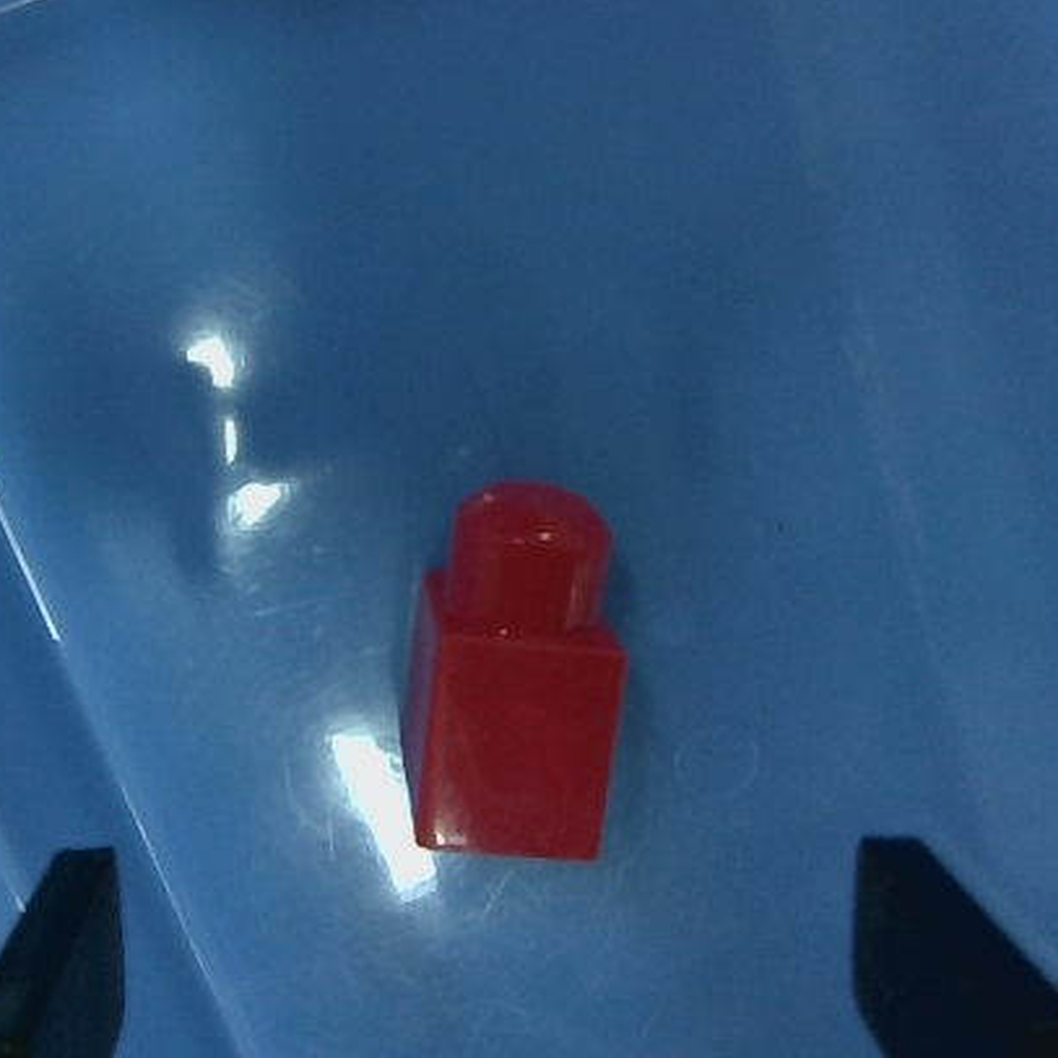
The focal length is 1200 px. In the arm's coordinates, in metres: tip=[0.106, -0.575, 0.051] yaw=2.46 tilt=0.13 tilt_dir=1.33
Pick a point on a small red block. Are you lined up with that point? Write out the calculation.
Small red block: at (521, 674)
Spot straight below the gripper: (456, 768)
Error right in the picture: about 0.010 m
Error up in the picture: about 0.016 m
Picture right, in the arm's axes = (cos(yaw), sin(yaw)) = (cos(2.46), sin(2.46)) = (-0.777, 0.630)
Picture up, in the arm's axes = (-sin(yaw), cos(yaw)) = (-0.630, -0.777)
Move = error right * picture right + error up * picture up = 0.010 * (-0.777, 0.630) + 0.016 * (-0.630, -0.777) = (-0.018, -0.006) m
New position = tip + move = (0.106, -0.575) + (-0.018, -0.006) = (0.088, -0.581) m
Length of the move = sqrt((-0.018)^2 + (-0.006)^2) = 0.019 m
Lined up (within 0.02 m)? 0.019 < 0.02, so yes
